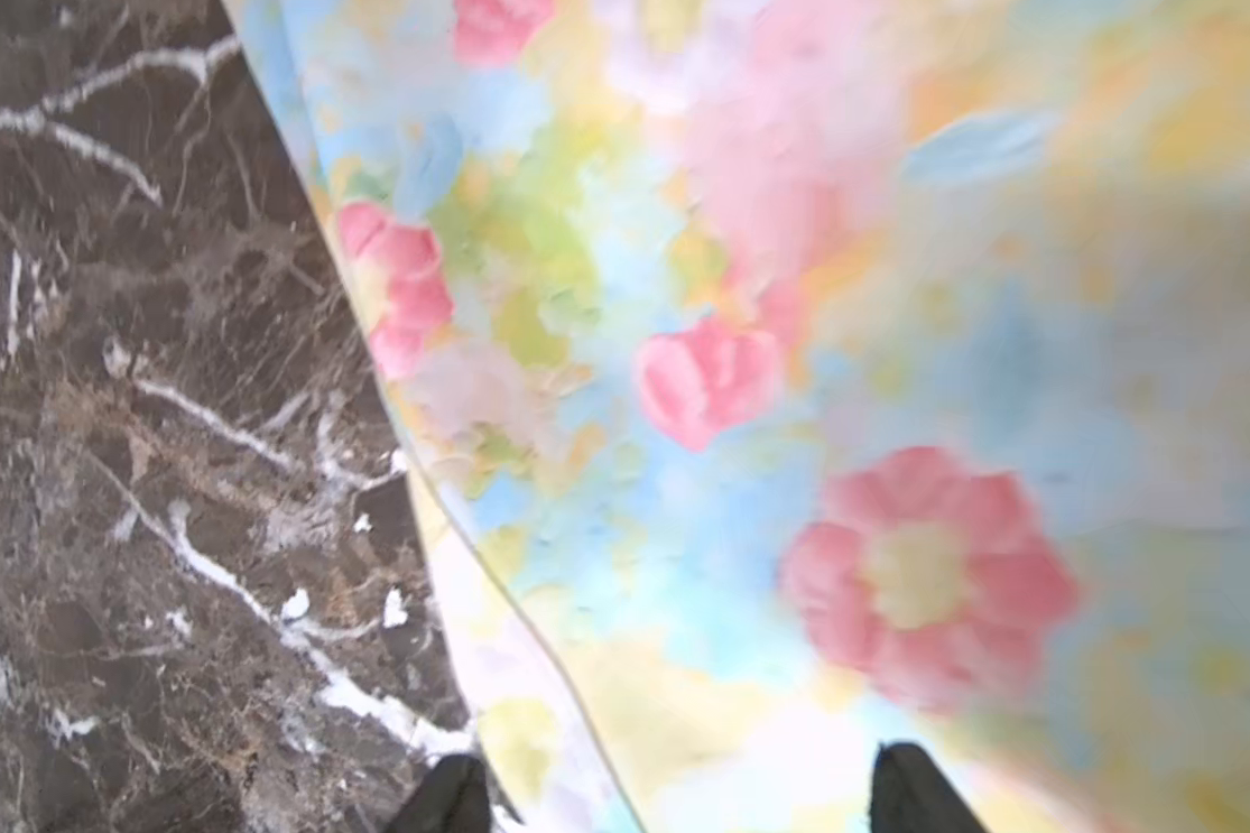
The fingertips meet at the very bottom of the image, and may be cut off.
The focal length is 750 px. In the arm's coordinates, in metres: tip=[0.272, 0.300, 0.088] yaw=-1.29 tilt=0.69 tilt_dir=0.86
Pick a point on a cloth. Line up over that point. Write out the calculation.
Cloth: at (1024, 151)
Going straight down, the gripper lands at: (815, 657)
Gap right in the image ≈ 0.042 m
Gap up in the image ≈ 0.092 m
Image right, in the arm's axes = (cos(yaw), sin(yaw)) = (cos(-1.29), sin(-1.29)) = (0.277, -0.961)
Image up, in the arm's axes = (-sin(yaw), cos(yaw)) = (0.961, 0.277)
Move = gap right * image right + gap up * image up = 0.042 * (0.277, -0.961) + 0.092 * (0.961, 0.277) = (0.100, -0.015) m
New position = tip + move = (0.272, 0.300) + (0.100, -0.015) = (0.372, 0.285) m
Distance to move = sqrt(0.100^2 + (-0.015)^2) = 0.101 m
Already lined up (within 0.02 m)? 0.101 >= 0.02, so no
